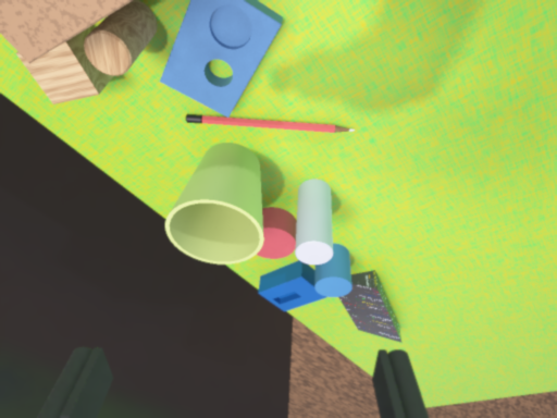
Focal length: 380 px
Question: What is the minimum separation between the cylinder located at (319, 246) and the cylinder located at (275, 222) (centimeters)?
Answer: 2.4

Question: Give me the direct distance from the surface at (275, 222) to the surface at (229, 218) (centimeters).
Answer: 5.1

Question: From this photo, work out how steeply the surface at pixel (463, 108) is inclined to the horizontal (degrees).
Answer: 0

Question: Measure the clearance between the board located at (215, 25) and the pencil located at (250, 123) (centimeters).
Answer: 0.6

